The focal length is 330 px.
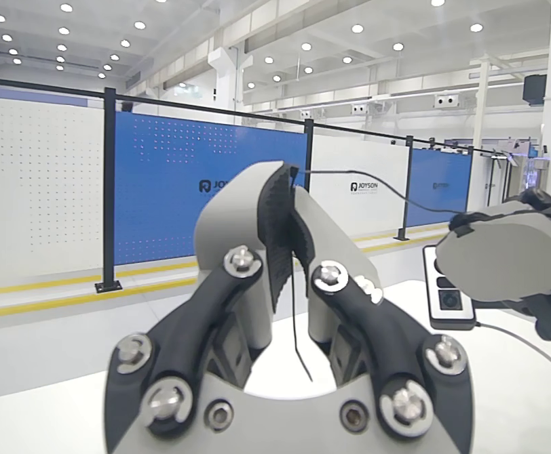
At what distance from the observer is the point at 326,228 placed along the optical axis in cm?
11.7

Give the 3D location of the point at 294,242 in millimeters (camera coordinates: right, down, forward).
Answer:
(7, 6, 125)

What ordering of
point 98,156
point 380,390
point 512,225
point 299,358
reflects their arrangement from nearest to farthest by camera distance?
point 380,390 → point 512,225 → point 299,358 → point 98,156

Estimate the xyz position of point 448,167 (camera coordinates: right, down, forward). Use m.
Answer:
(1.968, -0.667, 3.563)

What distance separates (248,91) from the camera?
7.381 m

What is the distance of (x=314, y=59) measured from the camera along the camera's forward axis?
6816mm

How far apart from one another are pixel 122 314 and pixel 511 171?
4.861m

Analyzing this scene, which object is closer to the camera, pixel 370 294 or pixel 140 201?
pixel 370 294

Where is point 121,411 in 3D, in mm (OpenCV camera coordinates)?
(-34, 40, 74)

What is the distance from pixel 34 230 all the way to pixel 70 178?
12.92 inches

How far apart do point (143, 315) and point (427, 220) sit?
3.188 meters

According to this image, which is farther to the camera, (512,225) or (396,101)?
(396,101)

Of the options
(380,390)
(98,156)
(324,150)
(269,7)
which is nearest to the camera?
(380,390)

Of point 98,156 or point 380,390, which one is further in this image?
point 98,156

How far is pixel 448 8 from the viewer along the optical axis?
4903 millimetres

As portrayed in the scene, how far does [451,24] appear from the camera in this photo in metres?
5.266

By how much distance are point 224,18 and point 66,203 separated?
586.5 cm

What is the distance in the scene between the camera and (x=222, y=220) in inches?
4.46

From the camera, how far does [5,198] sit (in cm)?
161.3

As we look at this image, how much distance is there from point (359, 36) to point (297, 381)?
23.128 ft

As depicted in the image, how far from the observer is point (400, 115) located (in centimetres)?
662.3

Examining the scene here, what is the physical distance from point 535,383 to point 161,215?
1.905m

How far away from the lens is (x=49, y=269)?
1.798 metres
